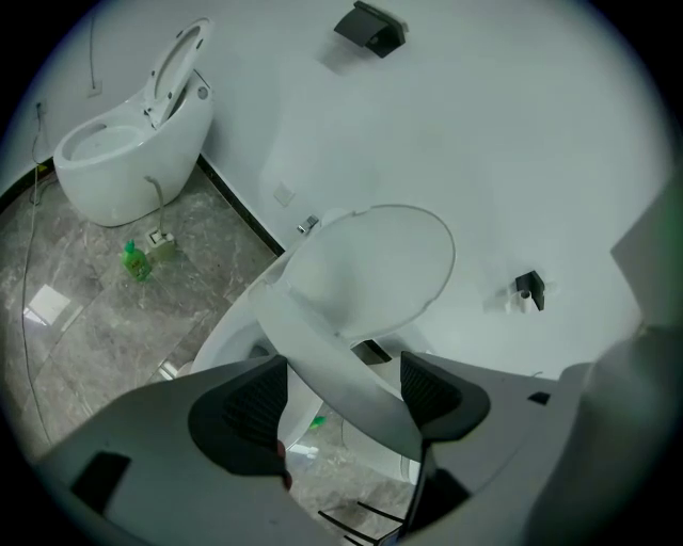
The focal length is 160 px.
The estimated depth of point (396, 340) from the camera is 101.1cm.
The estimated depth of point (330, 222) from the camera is 33.4cm.
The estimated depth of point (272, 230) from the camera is 82.8cm.
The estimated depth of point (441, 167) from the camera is 42.3cm.
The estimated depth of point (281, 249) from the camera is 88.0cm.
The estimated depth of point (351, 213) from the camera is 31.8cm.
